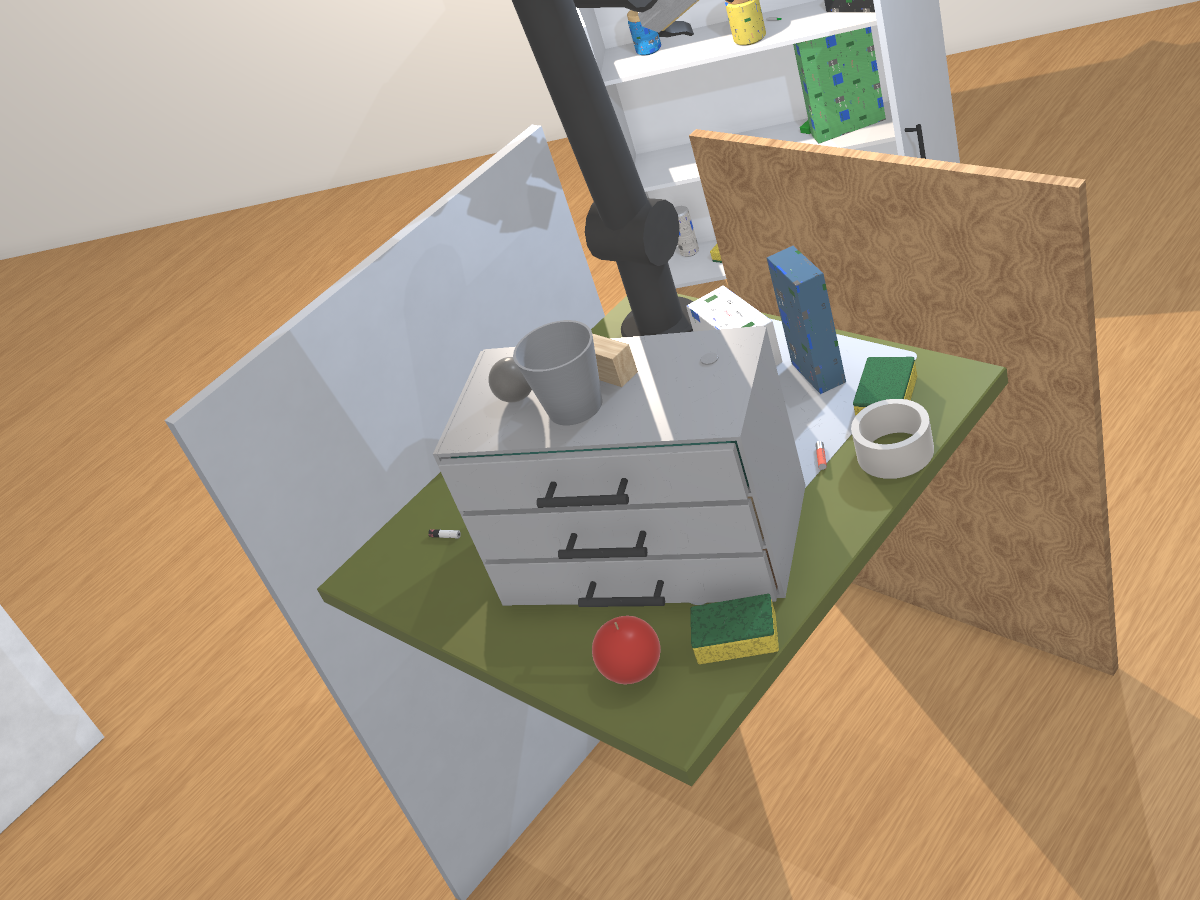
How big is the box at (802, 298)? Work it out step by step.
True span: about 19.8 cm
Edge pixels: (790, 247), (825, 391)
Span in the image = sqrt((825 - 790)^2 + (391 - 247)^2) = 148 px
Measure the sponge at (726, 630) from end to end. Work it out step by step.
True span: about 9.6 cm
Edge pixels: (691, 636), (775, 622)
Span in the image = sqrt((775 - 691)^2 + (636 - 622)^2) = 85 px
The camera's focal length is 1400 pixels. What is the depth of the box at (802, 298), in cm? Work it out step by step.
Distance from the camera = focal length * true span / span in the image = 1400 * 19.8 / 148 = 187.3 cm
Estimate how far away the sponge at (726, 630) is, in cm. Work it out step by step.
Distance from the camera = focal length * true span / span in the image = 1400 * 9.6 / 85 = 158.1 cm
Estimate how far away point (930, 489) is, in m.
2.42
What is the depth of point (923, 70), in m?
3.08
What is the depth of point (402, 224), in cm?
442.8
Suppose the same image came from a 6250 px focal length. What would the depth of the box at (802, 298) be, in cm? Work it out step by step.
Distance from the camera = focal length * true span / span in the image = 6250 * 19.8 / 148 = 836.1 cm
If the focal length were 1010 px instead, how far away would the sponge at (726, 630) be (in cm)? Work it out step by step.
Distance from the camera = focal length * true span / span in the image = 1010 * 9.6 / 85 = 114.1 cm
